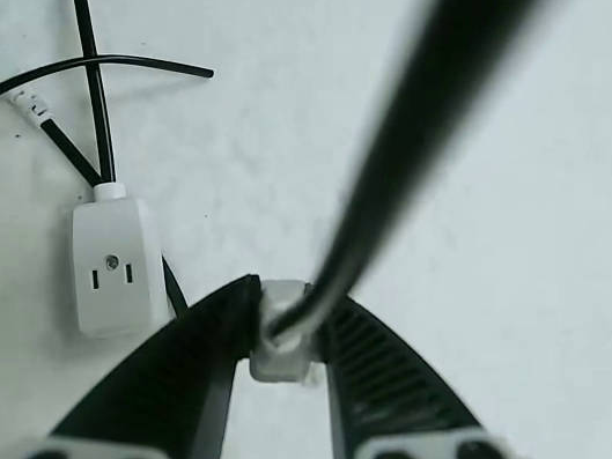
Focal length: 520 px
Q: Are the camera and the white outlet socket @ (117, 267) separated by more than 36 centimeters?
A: no
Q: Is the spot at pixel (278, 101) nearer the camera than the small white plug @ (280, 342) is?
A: no
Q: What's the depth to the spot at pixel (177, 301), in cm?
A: 20.6 centimeters
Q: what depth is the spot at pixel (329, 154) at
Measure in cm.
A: 23.6 centimeters
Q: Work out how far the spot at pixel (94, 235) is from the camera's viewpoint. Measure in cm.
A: 18.8 centimeters
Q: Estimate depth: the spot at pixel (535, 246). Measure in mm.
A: 241 millimeters
